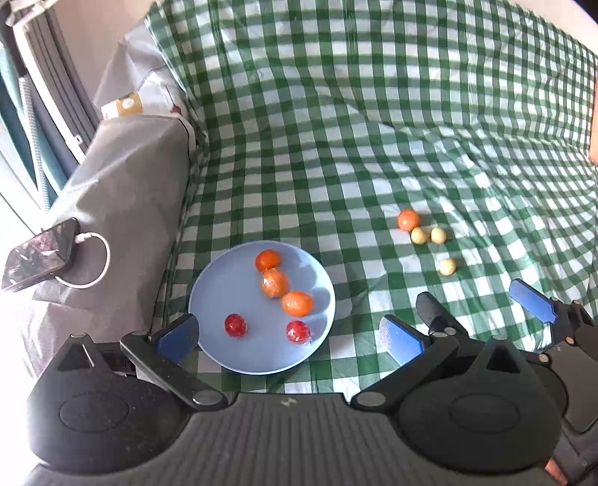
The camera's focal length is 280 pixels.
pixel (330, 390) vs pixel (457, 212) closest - pixel (330, 390)
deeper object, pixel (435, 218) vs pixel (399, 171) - pixel (399, 171)
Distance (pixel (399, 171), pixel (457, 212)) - 5.6 inches
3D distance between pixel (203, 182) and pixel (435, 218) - 17.8 inches
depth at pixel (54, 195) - 24.0 inches
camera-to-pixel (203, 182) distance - 21.2 inches
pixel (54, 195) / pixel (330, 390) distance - 35.3 inches
